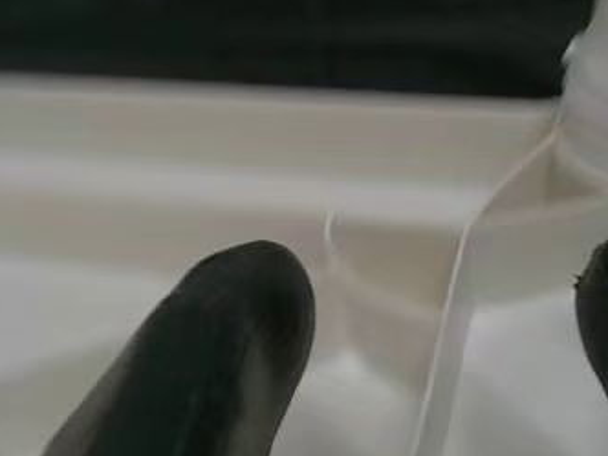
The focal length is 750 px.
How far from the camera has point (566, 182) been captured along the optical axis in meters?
0.199

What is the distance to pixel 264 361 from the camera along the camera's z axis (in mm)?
80

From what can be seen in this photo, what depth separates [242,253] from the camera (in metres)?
0.093

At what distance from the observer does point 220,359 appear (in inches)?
2.75

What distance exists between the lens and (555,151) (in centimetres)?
20.3

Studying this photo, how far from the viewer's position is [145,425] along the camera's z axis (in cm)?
6.2

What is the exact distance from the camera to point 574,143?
19.5 centimetres

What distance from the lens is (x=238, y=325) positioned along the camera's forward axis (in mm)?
77

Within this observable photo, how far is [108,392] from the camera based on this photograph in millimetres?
66
